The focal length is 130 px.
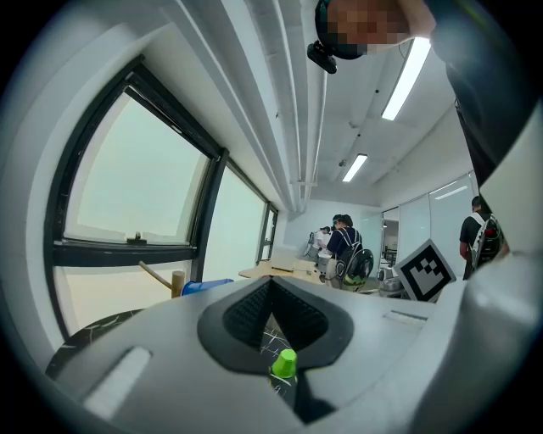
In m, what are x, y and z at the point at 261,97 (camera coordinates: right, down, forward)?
(-0.068, -0.822, 0.711)

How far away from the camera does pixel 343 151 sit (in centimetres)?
270.1

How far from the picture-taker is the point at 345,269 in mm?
1167

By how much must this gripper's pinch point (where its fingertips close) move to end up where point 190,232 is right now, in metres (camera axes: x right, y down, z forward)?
(-0.618, 0.090, 0.754)

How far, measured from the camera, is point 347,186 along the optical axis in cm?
417.0

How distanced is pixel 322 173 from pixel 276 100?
3.760 meters

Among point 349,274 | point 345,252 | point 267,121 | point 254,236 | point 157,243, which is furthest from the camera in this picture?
point 254,236

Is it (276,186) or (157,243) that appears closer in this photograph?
(157,243)

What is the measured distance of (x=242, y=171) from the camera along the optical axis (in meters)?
1.449

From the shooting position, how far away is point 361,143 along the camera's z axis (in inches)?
92.67

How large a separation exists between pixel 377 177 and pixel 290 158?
3.906 meters

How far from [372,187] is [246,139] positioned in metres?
4.994

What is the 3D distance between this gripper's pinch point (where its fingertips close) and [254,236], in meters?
2.252

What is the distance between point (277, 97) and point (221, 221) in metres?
1.184

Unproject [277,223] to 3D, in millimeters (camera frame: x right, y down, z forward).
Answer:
(156, 273, 3580)

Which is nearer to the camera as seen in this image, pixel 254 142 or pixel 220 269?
pixel 254 142

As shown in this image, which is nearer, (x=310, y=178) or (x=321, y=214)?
(x=310, y=178)

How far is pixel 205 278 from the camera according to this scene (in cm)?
106.3

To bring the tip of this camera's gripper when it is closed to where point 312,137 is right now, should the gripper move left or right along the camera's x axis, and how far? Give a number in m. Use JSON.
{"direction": "right", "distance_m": 0.365}

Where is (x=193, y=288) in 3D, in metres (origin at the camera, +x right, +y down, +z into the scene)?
(-0.122, 0.117, 0.163)

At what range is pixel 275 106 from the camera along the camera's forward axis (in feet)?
2.541

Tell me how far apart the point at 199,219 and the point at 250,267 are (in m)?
1.638

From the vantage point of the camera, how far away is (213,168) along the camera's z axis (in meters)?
0.964

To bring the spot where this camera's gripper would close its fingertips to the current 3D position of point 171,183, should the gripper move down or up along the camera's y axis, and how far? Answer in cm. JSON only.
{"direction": "up", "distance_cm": 25.1}

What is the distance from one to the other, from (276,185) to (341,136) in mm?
1892

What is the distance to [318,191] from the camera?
14.380ft

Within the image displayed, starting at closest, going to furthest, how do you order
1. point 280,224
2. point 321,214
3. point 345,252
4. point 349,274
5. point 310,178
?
point 349,274
point 345,252
point 310,178
point 280,224
point 321,214
